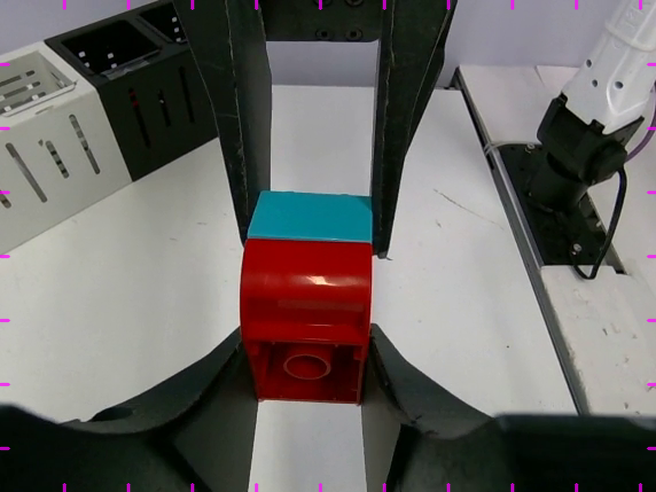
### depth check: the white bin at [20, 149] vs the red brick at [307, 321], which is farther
The white bin.

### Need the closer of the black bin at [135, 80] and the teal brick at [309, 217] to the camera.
The teal brick.

